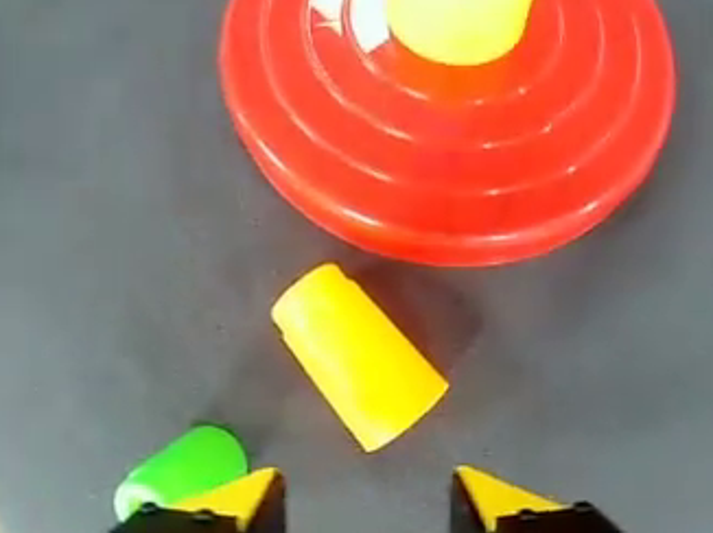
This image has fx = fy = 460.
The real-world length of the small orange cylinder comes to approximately five centimetres.
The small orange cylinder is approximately three centimetres in width.
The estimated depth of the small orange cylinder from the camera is thirteen centimetres.
